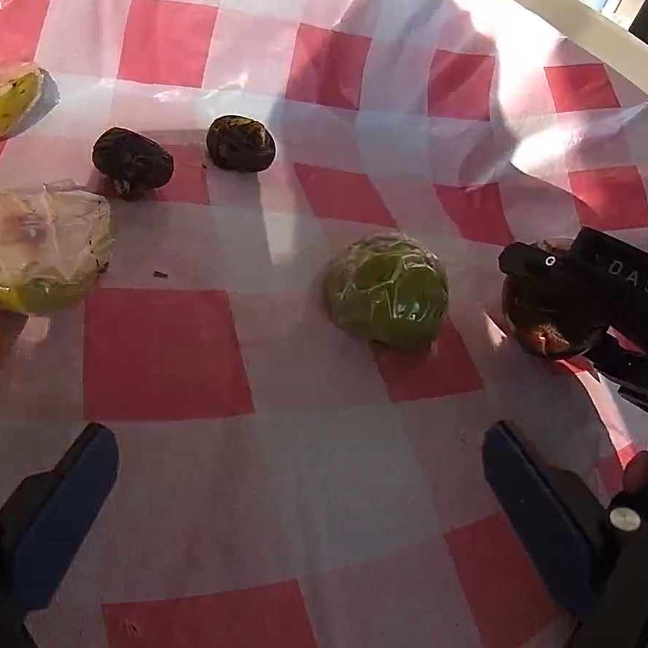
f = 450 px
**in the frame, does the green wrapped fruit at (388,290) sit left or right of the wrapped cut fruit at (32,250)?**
right

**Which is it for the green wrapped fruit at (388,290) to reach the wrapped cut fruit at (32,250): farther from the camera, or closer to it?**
closer

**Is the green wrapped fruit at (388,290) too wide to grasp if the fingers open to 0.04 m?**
yes

